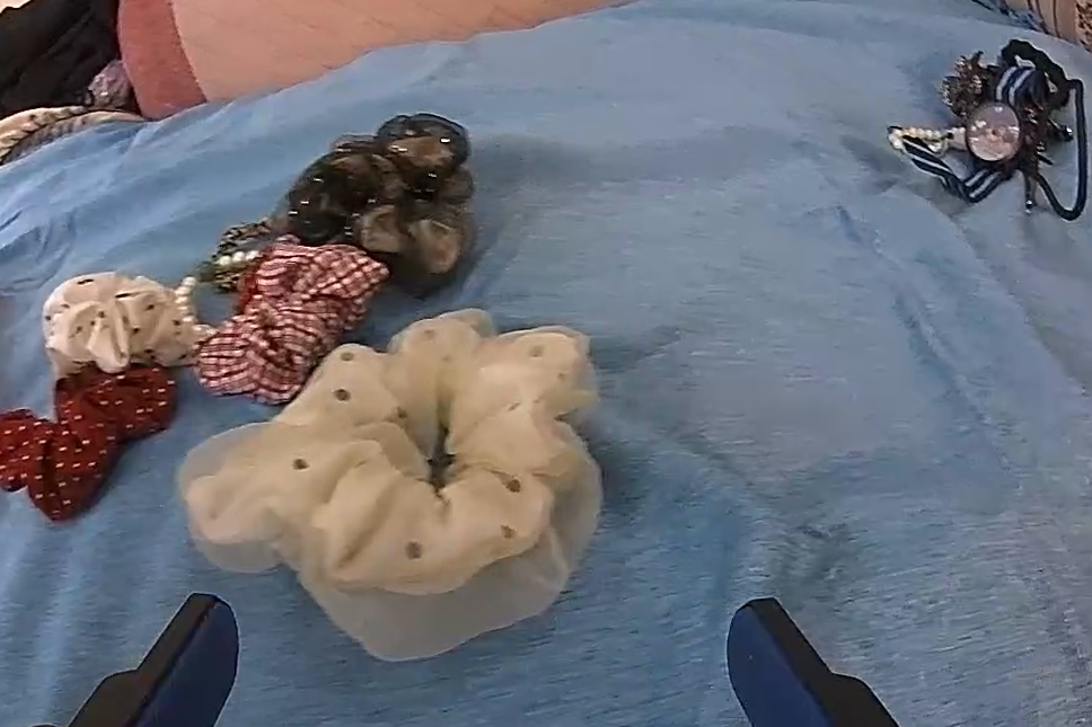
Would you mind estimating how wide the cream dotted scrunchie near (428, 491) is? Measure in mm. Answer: Roughly 111 mm
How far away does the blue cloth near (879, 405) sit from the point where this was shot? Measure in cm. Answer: Roughly 20.8 cm
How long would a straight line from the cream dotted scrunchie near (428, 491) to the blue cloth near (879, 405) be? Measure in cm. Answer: Roughly 15.3 cm
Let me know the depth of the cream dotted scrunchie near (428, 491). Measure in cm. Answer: Roughly 18.9 cm
